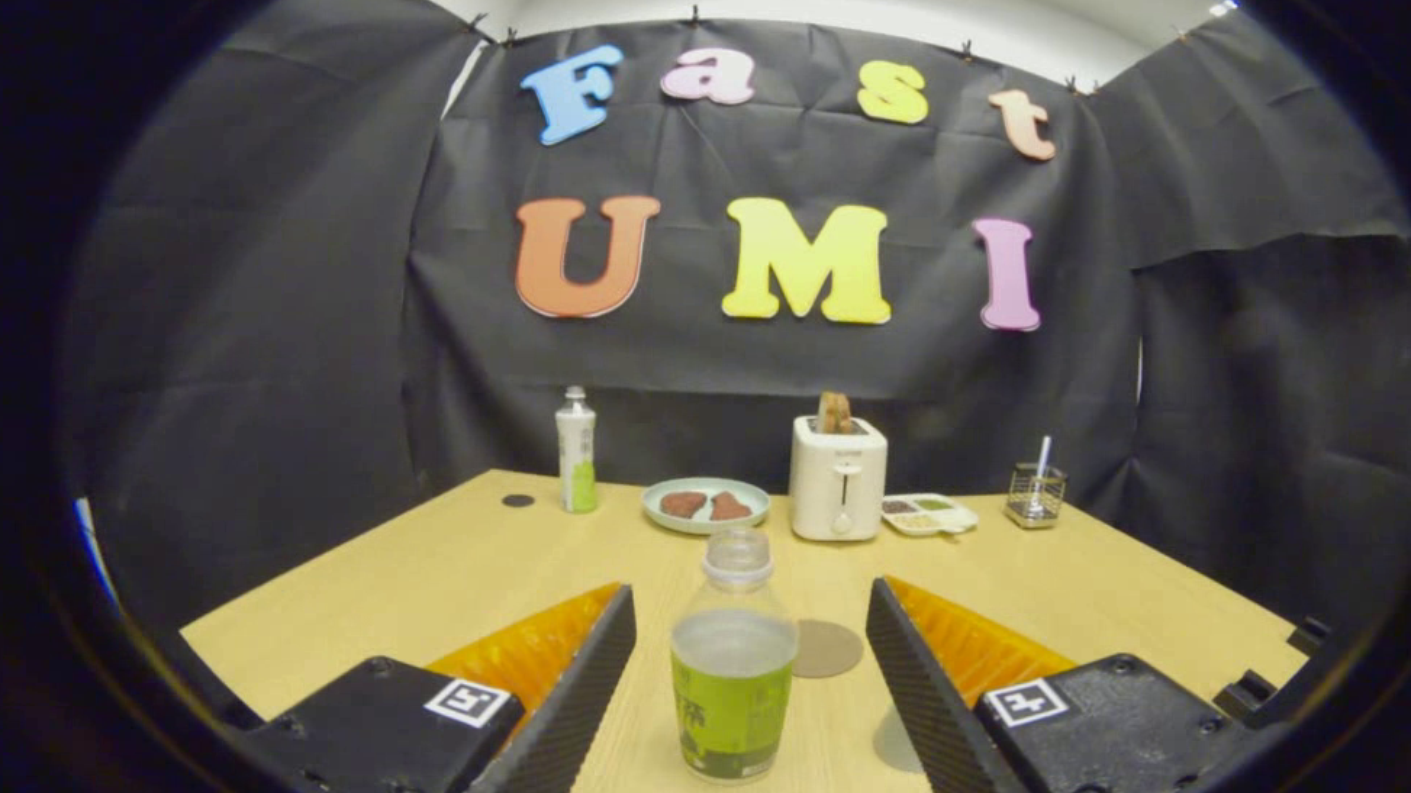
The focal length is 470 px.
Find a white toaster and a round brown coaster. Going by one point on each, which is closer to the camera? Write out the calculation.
White toaster: at (838, 477), depth ≈ 61.0 cm
Round brown coaster: at (827, 648), depth ≈ 36.0 cm
Comparison: 36.0 < 61.0
Closer to the camera: round brown coaster
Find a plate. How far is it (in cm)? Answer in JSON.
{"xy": [705, 505], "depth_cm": 73.6}
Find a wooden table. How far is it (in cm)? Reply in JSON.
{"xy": [427, 582], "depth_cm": 35.5}
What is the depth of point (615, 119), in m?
0.86
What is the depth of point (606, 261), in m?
0.88
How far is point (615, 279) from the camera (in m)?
0.88
